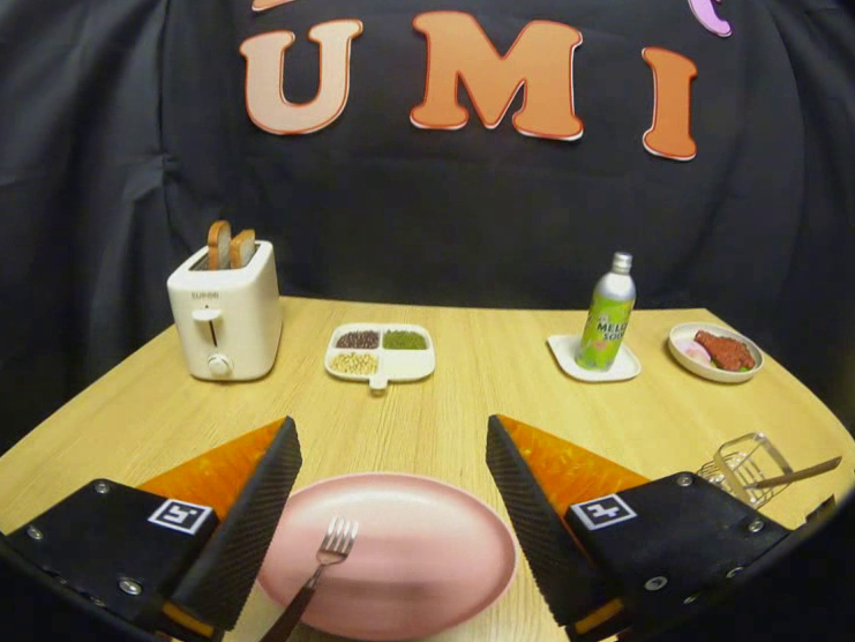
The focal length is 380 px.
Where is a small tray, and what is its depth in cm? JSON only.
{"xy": [402, 365], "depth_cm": 51.5}
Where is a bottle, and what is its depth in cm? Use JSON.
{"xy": [612, 301], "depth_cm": 45.8}
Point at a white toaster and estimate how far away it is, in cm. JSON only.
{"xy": [227, 298], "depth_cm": 42.9}
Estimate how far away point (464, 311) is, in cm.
73.9
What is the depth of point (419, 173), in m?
0.752
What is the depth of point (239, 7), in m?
0.645
